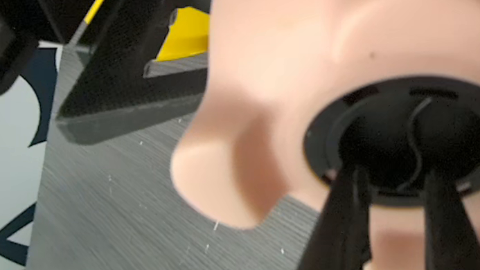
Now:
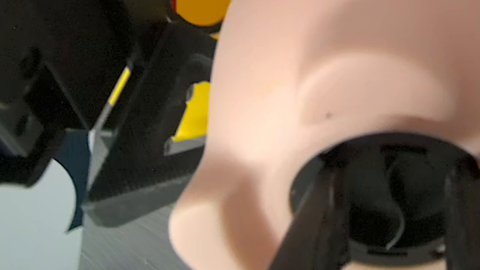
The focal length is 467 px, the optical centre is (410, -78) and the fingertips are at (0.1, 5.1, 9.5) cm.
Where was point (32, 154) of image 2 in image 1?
[0, 62]
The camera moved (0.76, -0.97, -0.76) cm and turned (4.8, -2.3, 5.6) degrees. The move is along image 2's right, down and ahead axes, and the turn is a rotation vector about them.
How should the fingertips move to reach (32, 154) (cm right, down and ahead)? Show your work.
In image 1: (0, 62)
Lens distortion: small, but non-square pixels can throw off triangulation
Estimated depth ≈ 14.2 cm
Right of the camera ≈ -11.5 cm
Down from the camera ≈ 6.6 cm
From the fingertips = (right, down, depth) − fingertips = (-11.5, 6.6, 14.2) − (0.1, 5.1, 9.5) = (-11.6, 1.5, 4.7) cm
Between the fingers? no
